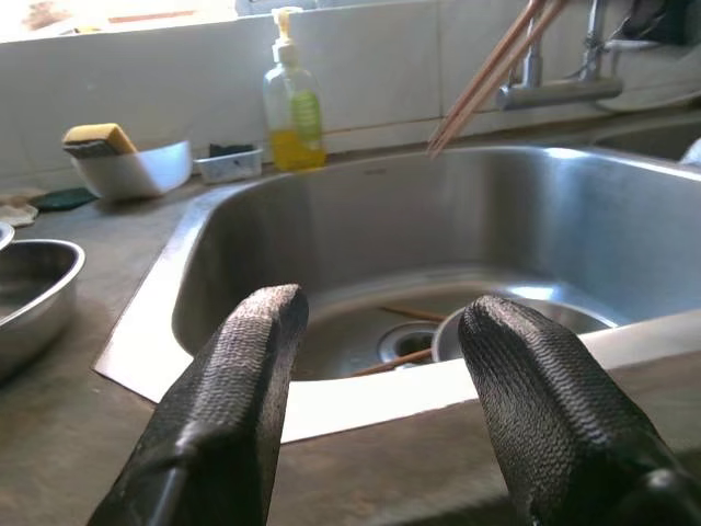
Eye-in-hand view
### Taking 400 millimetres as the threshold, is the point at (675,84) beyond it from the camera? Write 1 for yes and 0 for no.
1

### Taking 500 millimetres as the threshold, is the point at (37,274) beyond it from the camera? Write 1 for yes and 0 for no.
0

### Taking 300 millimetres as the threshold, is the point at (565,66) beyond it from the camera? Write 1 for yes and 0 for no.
1

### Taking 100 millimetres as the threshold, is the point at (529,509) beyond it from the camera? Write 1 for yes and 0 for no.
0

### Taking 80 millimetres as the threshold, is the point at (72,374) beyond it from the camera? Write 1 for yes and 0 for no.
1

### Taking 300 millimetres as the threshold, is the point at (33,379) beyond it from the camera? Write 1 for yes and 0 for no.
0

